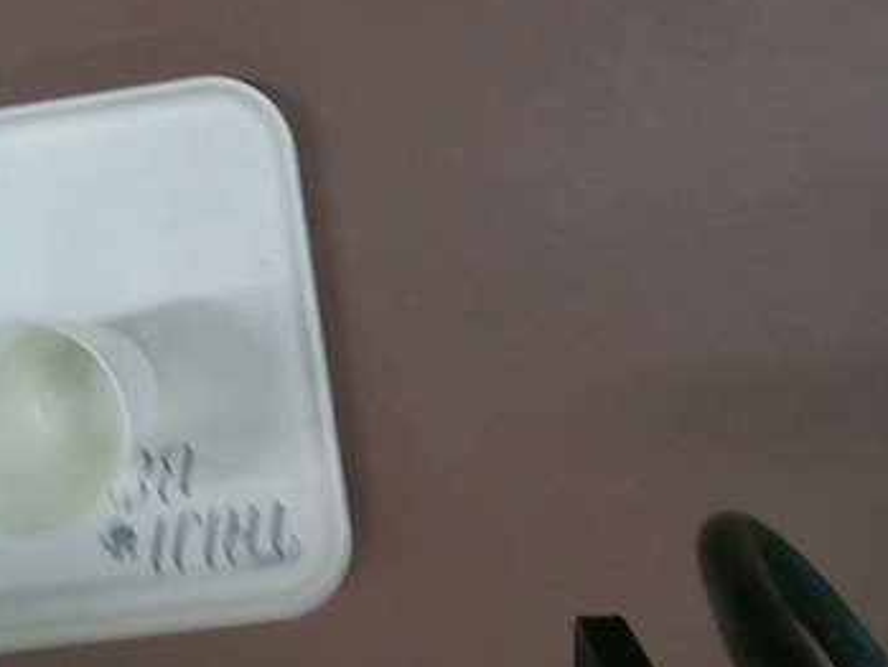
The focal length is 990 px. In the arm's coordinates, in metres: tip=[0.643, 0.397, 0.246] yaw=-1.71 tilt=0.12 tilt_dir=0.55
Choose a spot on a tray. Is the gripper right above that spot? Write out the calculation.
Tray: at (90, 204)
Spot straight below the gripper: (359, 401)
Error right in the picture ≈ -0.112 m
Error up in the picture ≈ 0.083 m
Picture right, in the arm's axes = (cos(yaw), sin(yaw)) = (cos(-1.71), sin(-1.71)) = (-0.139, -0.990)
Picture up, in the arm's axes = (-sin(yaw), cos(yaw)) = (0.990, -0.139)
Move = error right × picture right + error up × picture up = -0.112 × (-0.139, -0.990) + 0.083 × (0.990, -0.139) = (0.098, 0.099) m
New position = tip + move = (0.643, 0.397) + (0.098, 0.099) = (0.741, 0.496) m
Length of the move = √(0.098² + 0.099²) = 0.139 m
Lined up (within 0.02 m)? 0.139 ≥ 0.02, so no
